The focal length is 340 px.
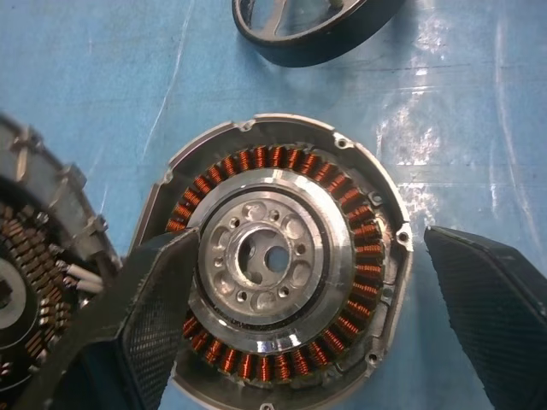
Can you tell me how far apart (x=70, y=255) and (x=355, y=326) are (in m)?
0.086

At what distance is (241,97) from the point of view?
0.163 m

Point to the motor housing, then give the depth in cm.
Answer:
[282,255], 11.5 cm

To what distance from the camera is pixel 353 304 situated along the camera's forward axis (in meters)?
0.102

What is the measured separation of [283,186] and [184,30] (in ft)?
0.424

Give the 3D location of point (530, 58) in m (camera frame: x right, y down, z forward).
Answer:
(0.097, -0.057, 0.127)

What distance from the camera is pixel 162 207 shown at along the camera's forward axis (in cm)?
12.6

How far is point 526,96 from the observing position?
0.125 m

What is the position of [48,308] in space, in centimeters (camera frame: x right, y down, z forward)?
(-6.3, 2.8, 9.3)

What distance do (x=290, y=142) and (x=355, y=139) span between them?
0.035 m

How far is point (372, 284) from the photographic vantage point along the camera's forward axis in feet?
0.335

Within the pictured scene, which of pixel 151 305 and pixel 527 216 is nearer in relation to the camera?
pixel 151 305

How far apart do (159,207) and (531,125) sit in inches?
5.52

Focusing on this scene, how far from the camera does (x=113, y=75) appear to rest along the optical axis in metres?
0.196

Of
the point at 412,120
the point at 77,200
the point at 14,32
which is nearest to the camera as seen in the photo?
the point at 77,200

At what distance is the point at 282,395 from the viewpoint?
0.338 feet

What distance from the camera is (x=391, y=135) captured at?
136mm

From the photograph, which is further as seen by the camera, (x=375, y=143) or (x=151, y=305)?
(x=375, y=143)
